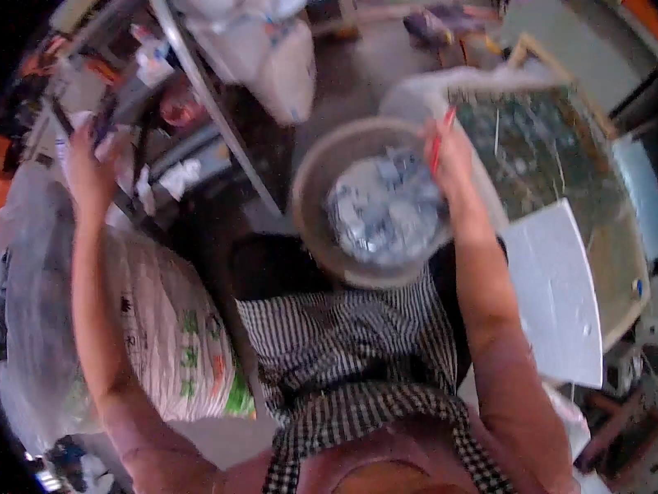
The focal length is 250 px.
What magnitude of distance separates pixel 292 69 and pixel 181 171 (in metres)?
0.53

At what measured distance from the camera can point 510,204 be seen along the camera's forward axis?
598 mm

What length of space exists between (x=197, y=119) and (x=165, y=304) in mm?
634

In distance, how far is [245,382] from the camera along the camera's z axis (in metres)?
0.85

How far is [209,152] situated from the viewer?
0.72 m

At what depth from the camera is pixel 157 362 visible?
0.53 m

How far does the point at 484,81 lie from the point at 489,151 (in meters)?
0.30

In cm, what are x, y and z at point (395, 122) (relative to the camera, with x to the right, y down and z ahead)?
(24.4, -47.8, 86.0)

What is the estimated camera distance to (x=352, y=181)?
91.6cm

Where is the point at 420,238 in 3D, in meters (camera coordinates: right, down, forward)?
(0.315, -0.029, 0.832)

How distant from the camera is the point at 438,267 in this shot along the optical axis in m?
0.47

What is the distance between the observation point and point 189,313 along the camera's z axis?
0.68m

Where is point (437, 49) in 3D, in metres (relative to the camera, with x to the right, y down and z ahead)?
(0.517, -1.036, 0.920)

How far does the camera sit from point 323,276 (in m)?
0.81

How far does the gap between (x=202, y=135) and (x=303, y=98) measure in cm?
41.1

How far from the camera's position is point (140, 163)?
0.75 m
